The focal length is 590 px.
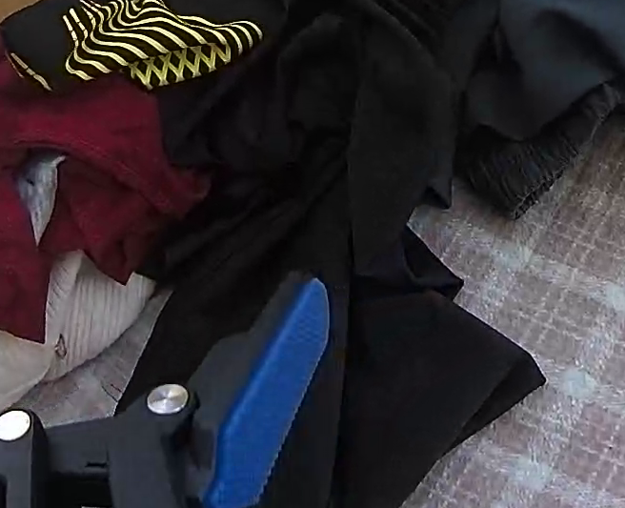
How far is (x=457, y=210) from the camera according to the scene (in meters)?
0.247

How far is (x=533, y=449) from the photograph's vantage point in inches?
7.78

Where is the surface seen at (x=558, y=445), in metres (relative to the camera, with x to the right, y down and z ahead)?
(0.084, 0.074, 0.195)

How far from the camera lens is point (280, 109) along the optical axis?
0.235m

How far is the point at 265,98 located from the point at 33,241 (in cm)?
11.3

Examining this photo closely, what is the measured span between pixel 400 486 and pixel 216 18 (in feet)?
0.677

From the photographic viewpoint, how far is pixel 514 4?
192 millimetres

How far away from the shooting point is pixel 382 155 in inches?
8.64

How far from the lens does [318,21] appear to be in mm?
233

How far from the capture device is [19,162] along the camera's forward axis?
21.5cm

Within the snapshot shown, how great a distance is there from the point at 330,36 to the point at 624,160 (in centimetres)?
14.0

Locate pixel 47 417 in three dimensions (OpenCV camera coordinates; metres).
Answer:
(-0.140, 0.087, 0.272)

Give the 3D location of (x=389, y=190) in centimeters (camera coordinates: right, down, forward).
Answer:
(2.9, -2.4, 21.9)

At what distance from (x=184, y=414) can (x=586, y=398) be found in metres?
0.167

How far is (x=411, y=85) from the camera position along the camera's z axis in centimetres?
21.0

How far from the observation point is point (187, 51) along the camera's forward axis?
240 millimetres

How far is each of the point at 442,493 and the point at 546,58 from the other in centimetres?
16.4

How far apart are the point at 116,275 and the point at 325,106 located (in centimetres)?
11.8
